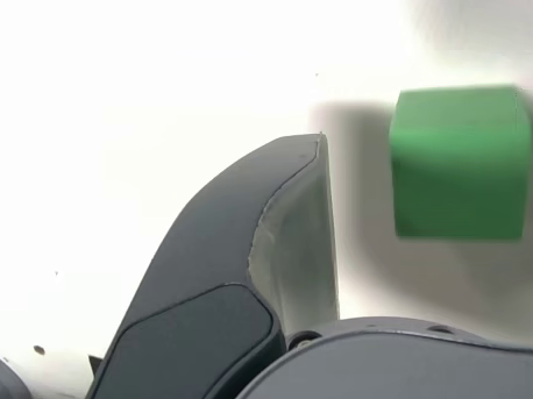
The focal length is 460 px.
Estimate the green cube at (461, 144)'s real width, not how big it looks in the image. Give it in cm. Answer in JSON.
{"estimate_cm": 3.9}

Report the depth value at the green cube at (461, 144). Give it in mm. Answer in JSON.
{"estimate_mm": 131}

